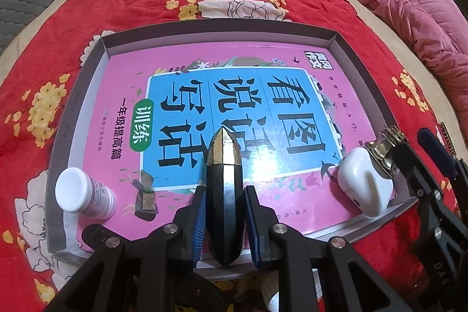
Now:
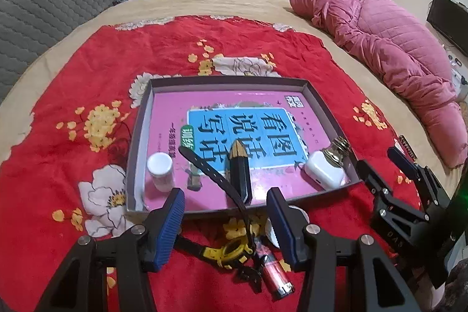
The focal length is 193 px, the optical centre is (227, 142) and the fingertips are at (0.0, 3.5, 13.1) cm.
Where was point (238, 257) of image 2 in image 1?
out of view
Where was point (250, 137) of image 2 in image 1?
[248, 117]
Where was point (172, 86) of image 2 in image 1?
[134, 43]
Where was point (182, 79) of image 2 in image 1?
[144, 29]
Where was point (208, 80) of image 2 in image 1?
[186, 27]
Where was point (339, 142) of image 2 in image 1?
[392, 136]
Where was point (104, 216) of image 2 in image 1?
[37, 250]
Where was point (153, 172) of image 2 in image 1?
[61, 206]
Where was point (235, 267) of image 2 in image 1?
out of view
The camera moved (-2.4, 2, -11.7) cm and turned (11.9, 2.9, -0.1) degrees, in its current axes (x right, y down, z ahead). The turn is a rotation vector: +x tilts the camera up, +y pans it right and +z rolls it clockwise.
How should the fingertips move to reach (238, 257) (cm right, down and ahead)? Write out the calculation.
Match in image 1: out of view, so can't triangulate
Estimated depth ~ 15.7 cm
Right of the camera ~ 1.0 cm
Down from the camera ~ 10.8 cm
From the fingertips = (right, down, depth) - fingertips = (1.0, 10.8, 15.7) - (0.0, 3.5, 13.1) = (1.0, 7.3, 2.6) cm
Between the fingers? no
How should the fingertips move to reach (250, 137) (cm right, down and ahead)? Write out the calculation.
Match in image 1: (248, 117)
Lens distortion: small
With the camera's turn undone = (248, 117) rotated by (-11.9, -2.9, 0.1) degrees = (238, 157)
Parallax in y = 157 - 137 = 20 px
Pixels from centre = 157 - 142 = 15 px
Depth = (focal length * move down - pixels from centre * move ahead) / parallax = (193 * 2 - 15 * (-11.7)) / 20 = (386 - (-175.5)) / 20 = 561.5 / 20 = 28.1 cm
Right of the camera ~ 3.5 cm
Down from the camera ~ -0.7 cm
From the fingertips = (right, down, depth) - fingertips = (3.5, -0.7, 28.1) - (0.0, 3.5, 13.1) = (3.5, -4.2, 15.0) cm
Between the fingers? no
